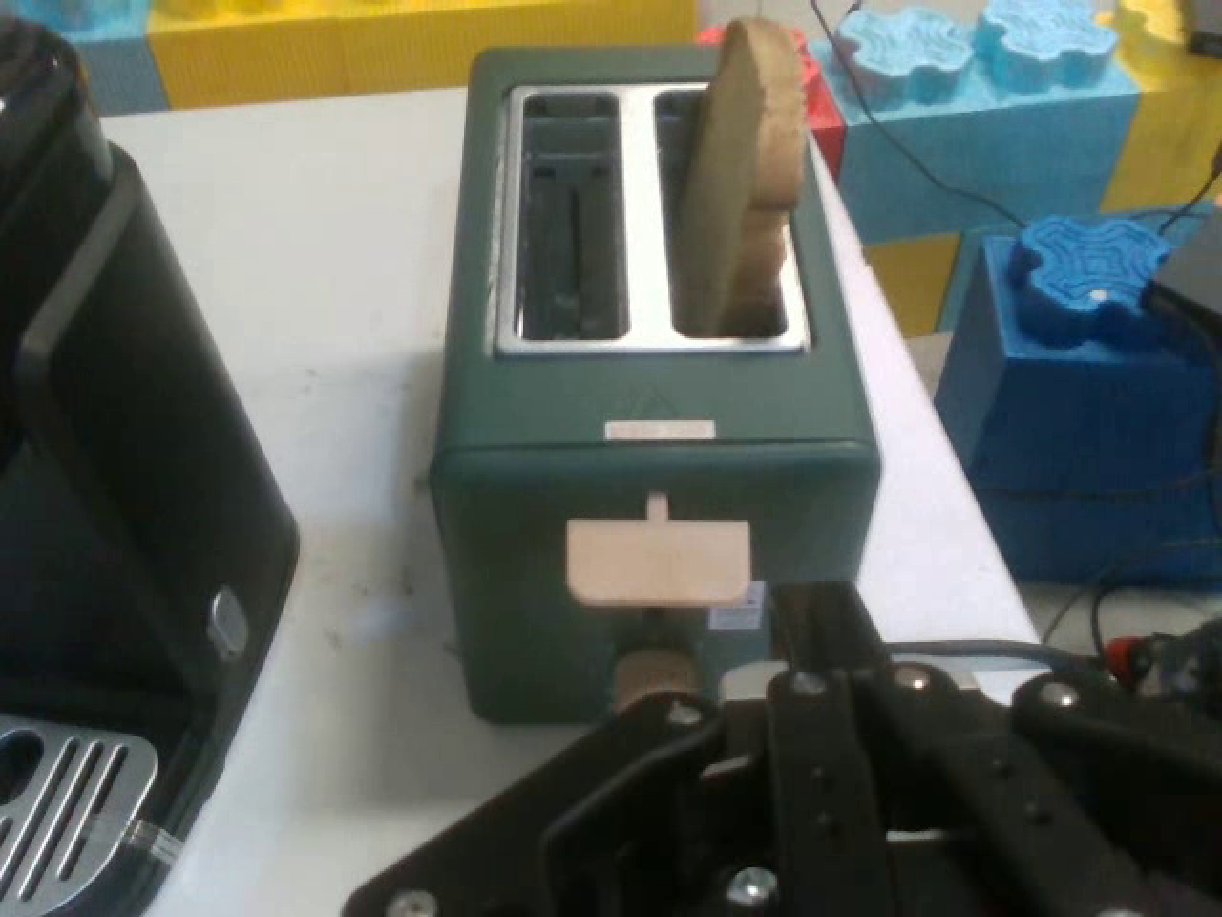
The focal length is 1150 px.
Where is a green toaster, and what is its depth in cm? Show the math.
Position in the image: (634, 472)
Endpoints: (442, 404), (848, 329)
Size in pixels = √((848 − 442)² + (404 − 329)²) = 413 px
Real size ≈ 12.3 cm
Depth = focal length × real size / size in pixels = 1150 × 12.3 / 413 = 34.2 cm
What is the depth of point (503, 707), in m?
0.417
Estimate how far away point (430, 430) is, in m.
0.530
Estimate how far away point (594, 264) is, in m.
0.480
